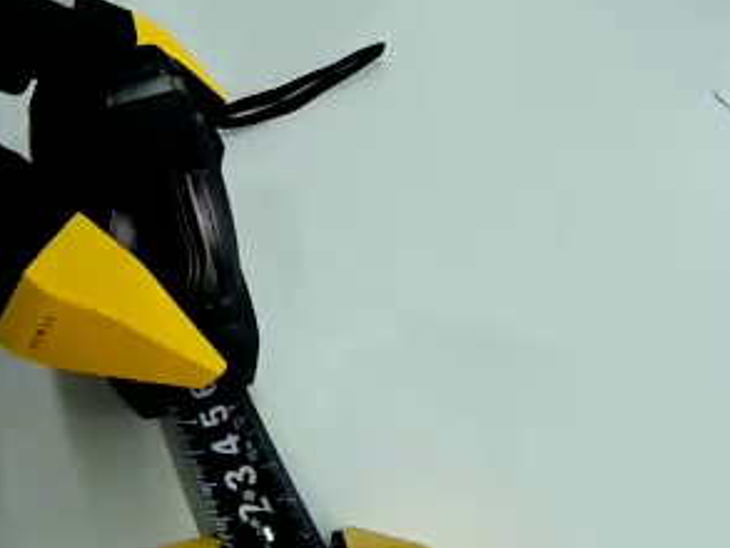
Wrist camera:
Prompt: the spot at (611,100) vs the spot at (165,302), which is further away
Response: The spot at (611,100)

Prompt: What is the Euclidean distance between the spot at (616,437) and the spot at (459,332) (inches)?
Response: About 2.5 inches

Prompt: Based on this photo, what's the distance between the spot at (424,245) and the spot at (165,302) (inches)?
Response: About 4.5 inches

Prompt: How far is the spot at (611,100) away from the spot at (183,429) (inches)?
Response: About 11.5 inches

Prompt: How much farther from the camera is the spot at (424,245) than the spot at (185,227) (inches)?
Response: About 3.2 inches

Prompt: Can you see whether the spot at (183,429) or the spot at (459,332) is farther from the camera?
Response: The spot at (459,332)

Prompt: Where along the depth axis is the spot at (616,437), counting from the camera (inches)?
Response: About 5.8 inches

